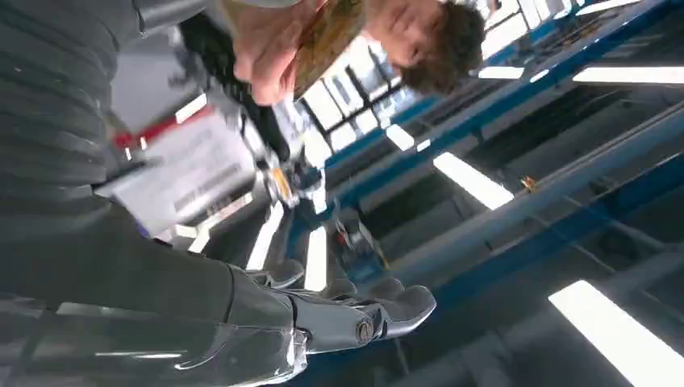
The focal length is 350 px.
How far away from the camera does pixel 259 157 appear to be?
197.9 centimetres

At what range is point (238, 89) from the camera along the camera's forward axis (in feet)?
6.478

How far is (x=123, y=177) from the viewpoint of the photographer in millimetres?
1265

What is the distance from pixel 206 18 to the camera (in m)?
1.940
